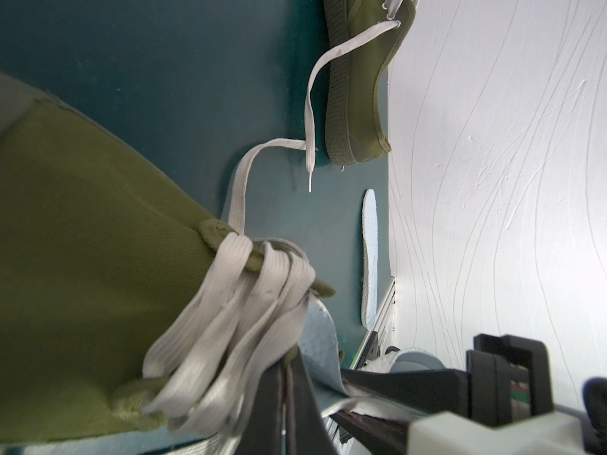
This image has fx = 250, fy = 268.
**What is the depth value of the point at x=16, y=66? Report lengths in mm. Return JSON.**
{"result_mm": 85}

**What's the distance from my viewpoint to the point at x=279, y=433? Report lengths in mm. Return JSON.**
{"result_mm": 65}

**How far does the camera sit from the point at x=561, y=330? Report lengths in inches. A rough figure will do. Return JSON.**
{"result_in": 23}

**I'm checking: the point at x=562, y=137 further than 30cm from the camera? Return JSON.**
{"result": true}

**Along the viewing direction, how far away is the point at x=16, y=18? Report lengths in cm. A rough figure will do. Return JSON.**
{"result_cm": 8}

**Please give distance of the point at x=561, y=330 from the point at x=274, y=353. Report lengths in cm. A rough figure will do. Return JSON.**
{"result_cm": 76}

